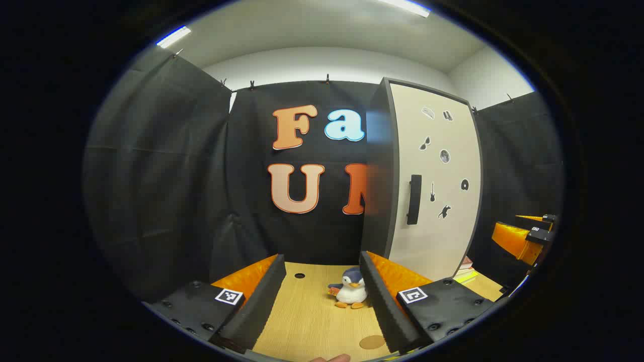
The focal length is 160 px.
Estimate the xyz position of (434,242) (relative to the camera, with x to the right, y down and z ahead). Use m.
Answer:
(0.378, 0.227, 0.431)

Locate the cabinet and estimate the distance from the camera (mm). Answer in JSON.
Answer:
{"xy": [432, 176], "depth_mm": 413}

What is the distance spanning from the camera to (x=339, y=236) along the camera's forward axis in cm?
92.8

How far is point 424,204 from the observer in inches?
16.51

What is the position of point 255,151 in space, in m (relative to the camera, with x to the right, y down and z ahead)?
(-0.423, -0.228, 0.920)

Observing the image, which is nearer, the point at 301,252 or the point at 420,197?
the point at 420,197

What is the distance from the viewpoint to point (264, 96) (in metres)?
0.907

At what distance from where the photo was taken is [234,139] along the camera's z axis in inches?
34.68

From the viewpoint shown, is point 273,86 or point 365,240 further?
point 273,86

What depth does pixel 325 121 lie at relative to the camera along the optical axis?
925 mm

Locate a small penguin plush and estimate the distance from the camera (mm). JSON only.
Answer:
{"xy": [349, 294], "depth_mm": 509}

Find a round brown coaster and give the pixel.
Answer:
[372, 342]

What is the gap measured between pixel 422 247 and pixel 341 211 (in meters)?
0.543

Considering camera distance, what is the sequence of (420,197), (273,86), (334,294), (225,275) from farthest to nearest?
1. (273,86)
2. (225,275)
3. (334,294)
4. (420,197)

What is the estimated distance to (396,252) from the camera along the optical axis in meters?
0.427

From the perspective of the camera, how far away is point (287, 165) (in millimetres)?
918

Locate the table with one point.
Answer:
(307, 311)

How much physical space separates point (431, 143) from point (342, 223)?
69.7 centimetres

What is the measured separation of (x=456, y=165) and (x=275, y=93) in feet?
3.659

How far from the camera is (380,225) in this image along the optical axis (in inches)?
20.19

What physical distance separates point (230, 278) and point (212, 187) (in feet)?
2.899
